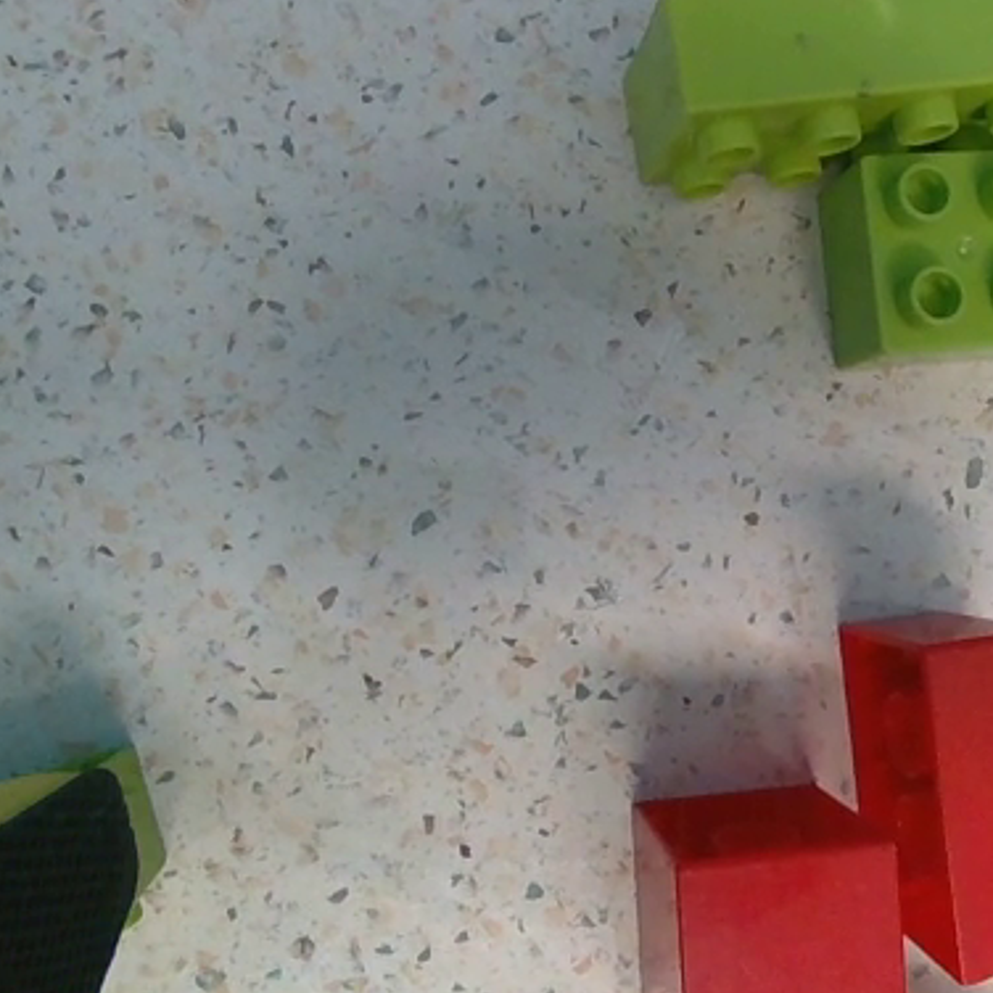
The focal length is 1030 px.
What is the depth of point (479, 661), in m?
0.16
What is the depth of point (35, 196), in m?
0.16
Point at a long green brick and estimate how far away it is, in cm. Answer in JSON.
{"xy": [761, 75], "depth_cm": 14.5}
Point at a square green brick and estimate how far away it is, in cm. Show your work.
Position in the image: (938, 239)
Edge pixels: (929, 154), (951, 356)
Size in pixels = sqrt((951 - 929)^2 + (356 - 154)^2) = 203 px
Actual size ≈ 3.1 cm
Distance from the camera = focal length * actual size / size in pixels = 1030 * 3.1 / 203 = 15.7 cm
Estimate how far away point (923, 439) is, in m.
0.18
